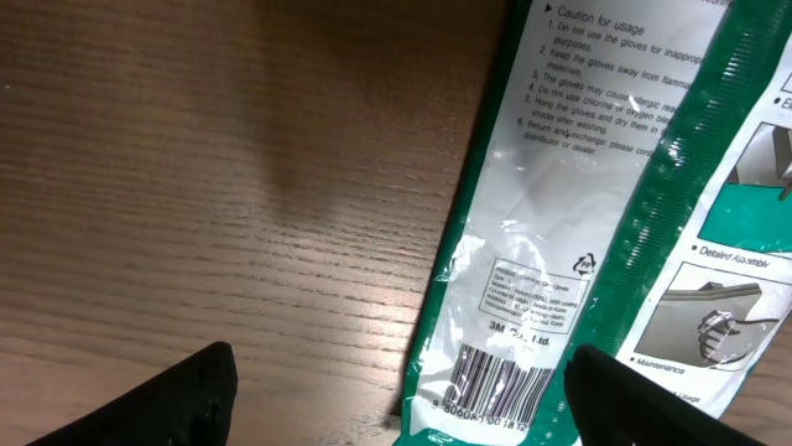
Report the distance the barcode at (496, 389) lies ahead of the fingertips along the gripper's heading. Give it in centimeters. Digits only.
3.8
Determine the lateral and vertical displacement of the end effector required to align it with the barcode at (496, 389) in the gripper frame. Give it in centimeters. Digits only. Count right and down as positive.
(3.8, 5.1)
